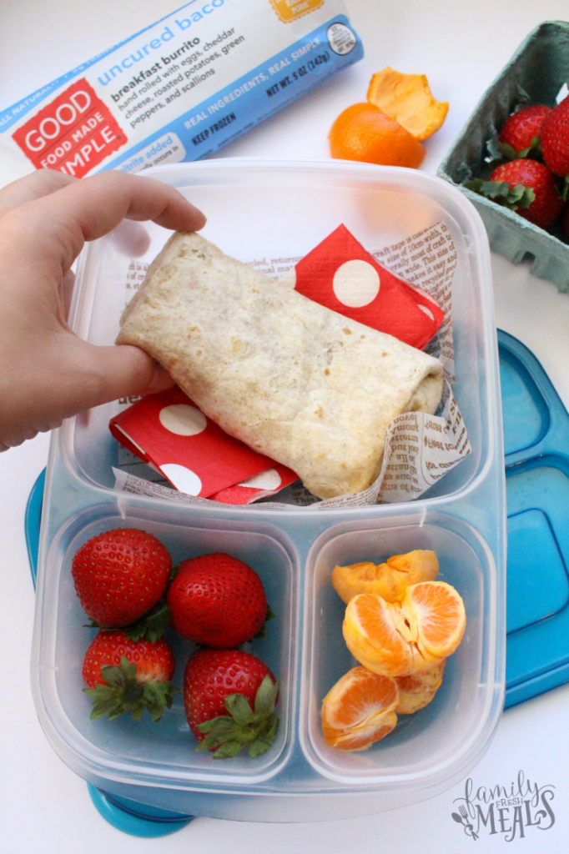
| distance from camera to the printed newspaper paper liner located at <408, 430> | 34.6 cm |
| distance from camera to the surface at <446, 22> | 43.1 cm |
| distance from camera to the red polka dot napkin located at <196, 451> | 36.8 cm |
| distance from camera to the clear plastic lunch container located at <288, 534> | 34.7 cm |
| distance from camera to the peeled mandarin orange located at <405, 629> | 32.1 cm |
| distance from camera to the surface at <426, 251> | 39.0 cm |
